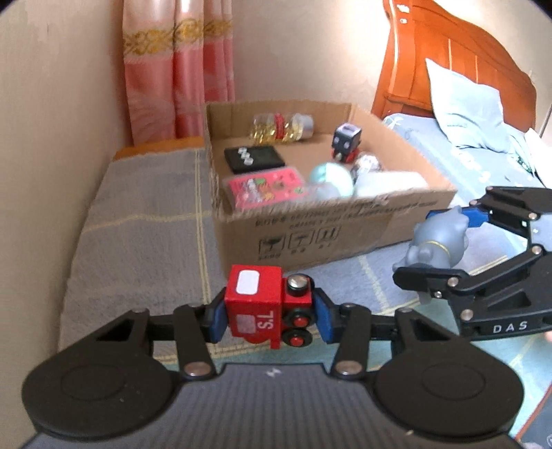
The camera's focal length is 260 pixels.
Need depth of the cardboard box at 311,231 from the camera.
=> 7.8 inches.
